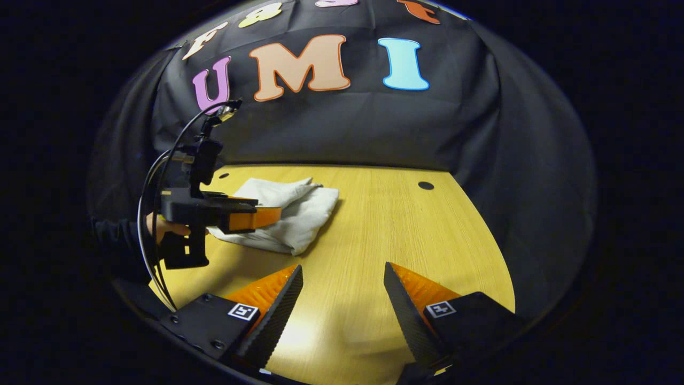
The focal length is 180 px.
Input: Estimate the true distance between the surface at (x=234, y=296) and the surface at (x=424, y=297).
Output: 12.5 centimeters.
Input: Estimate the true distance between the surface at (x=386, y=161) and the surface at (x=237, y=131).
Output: 66.5 centimeters.
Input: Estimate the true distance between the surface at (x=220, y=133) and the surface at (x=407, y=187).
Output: 86.2 centimeters.
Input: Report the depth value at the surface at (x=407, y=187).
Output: 52.0 centimeters.
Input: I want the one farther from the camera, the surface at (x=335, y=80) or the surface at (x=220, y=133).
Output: The surface at (x=220, y=133).
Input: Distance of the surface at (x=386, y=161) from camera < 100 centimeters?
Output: Yes.
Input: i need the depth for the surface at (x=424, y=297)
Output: 8.3 centimeters.
